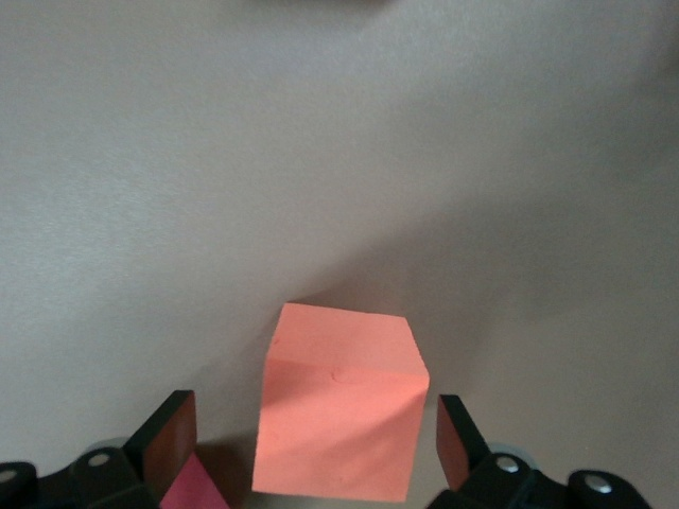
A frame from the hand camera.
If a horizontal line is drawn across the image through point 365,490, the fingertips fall above it.
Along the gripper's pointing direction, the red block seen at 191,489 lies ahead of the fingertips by 3.9 centimetres.
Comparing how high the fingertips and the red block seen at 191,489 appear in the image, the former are higher.
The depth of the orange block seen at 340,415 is 15.1 centimetres.
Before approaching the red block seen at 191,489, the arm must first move 6.7 centimetres to the left and 6.0 centimetres down.
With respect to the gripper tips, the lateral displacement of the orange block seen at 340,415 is 0.9 centimetres to the right.
